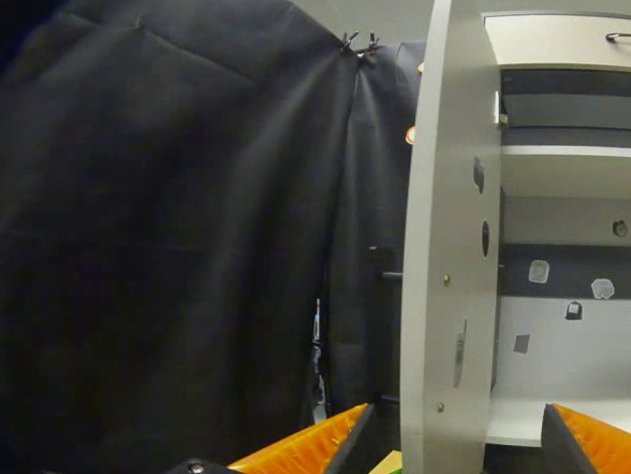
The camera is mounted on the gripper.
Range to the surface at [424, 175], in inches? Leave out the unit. 6.7
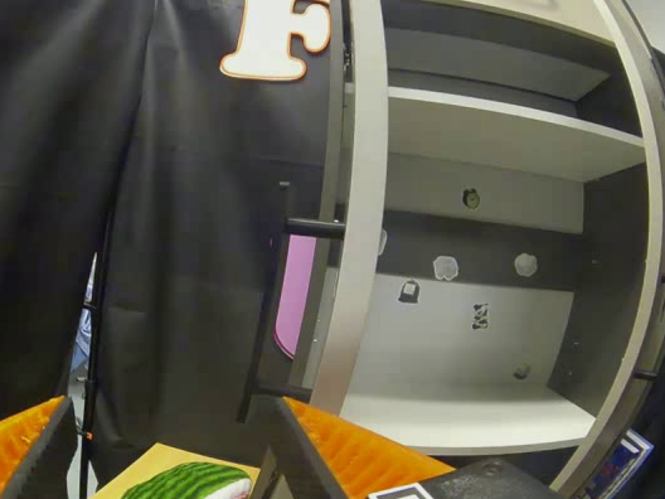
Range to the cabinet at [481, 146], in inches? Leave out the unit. 22.4
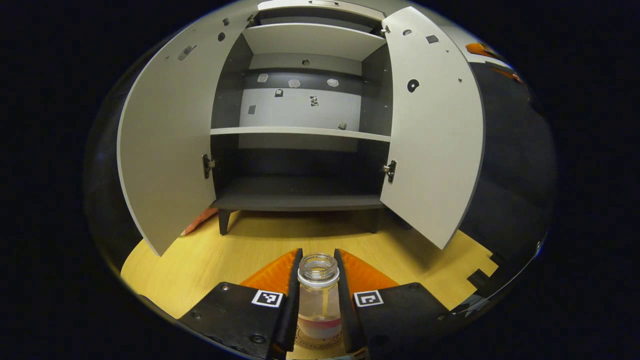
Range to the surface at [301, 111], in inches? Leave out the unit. 21.4
